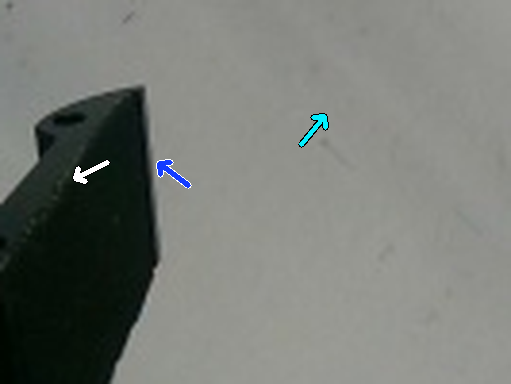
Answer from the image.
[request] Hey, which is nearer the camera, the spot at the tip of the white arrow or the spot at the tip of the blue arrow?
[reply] The spot at the tip of the white arrow and the spot at the tip of the blue arrow differ in depth, and the closer of them is the spot at the tip of the white arrow.
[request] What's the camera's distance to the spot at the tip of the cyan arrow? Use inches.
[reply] The spot at the tip of the cyan arrow has a depth from the camera of 11.9 inches.
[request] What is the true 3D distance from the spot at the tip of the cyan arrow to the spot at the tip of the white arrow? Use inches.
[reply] The estimated distance from the spot at the tip of the white arrow to the spot at the tip of the cyan arrow is 8.8 inches.
